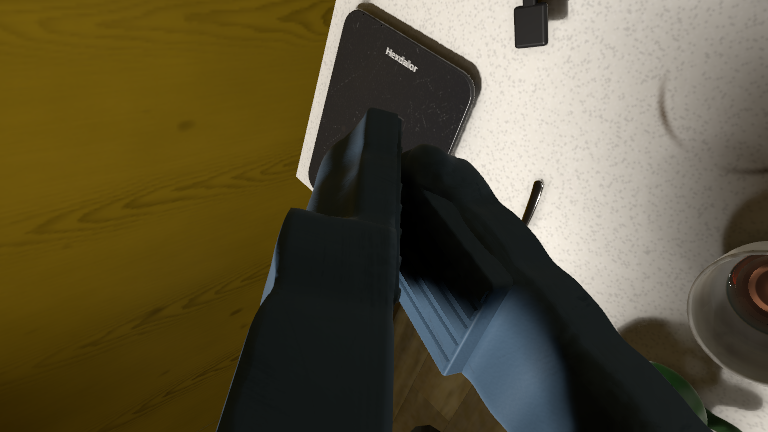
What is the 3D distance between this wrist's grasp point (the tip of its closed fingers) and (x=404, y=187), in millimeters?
30

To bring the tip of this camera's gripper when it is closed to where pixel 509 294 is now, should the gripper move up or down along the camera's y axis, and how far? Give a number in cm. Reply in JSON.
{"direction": "down", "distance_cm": 2.9}

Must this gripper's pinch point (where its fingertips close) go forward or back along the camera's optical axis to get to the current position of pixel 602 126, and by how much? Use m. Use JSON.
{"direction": "forward", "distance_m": 0.264}

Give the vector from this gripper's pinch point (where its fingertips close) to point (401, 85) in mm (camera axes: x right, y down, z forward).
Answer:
(16, -111, 365)

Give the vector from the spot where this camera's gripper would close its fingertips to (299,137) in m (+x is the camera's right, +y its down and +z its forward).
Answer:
(-0.166, -0.139, 0.897)

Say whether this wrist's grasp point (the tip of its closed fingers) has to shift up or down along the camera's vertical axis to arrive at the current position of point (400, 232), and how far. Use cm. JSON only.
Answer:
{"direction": "down", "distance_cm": 1.7}

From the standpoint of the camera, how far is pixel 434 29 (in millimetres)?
494

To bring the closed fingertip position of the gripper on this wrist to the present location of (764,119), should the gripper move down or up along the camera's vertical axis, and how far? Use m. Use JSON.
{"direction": "up", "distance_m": 0.048}

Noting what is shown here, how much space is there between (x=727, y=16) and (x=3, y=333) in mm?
992

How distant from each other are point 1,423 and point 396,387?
1.43 metres

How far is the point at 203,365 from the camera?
129.4 cm

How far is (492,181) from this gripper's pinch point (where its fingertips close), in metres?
0.36

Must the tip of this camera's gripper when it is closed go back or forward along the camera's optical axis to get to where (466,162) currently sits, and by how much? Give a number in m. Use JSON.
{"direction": "back", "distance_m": 0.022}

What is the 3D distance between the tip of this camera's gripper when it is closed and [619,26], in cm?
31.6

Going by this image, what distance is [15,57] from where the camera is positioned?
61.6 centimetres

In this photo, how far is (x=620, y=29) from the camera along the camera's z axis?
1.270 ft

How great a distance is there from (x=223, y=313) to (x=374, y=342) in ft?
4.01

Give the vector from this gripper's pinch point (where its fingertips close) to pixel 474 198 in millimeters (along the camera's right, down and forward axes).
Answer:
(19, 10, -30)

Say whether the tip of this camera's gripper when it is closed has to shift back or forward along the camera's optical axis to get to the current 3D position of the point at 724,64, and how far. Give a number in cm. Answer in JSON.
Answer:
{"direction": "forward", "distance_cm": 20.0}

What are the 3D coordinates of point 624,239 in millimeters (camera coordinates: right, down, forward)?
(191, 19, 426)
